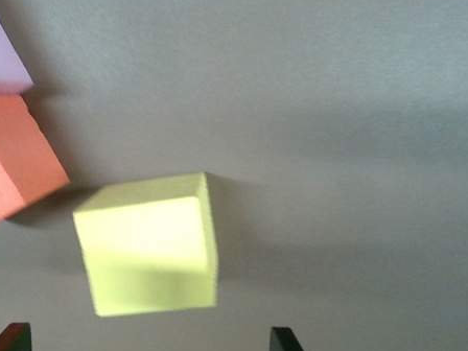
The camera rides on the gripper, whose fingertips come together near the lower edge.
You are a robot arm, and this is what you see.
Laterally, the yellow block lies away from the gripper tips by 0.3 centimetres left.
Depth-wise, along the approach, the yellow block lies in front of the fingers by 4.2 centimetres.
